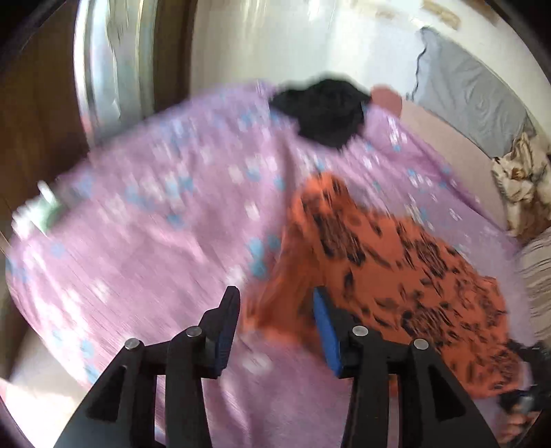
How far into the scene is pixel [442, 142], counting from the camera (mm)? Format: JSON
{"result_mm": 445}
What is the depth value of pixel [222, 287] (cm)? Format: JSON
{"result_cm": 19.4}
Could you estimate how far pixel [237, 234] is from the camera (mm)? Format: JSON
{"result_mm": 244}
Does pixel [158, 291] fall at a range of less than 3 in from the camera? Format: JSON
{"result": false}
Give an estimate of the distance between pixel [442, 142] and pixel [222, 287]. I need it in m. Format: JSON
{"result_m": 0.702}
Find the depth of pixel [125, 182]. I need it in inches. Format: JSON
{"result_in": 10.5}
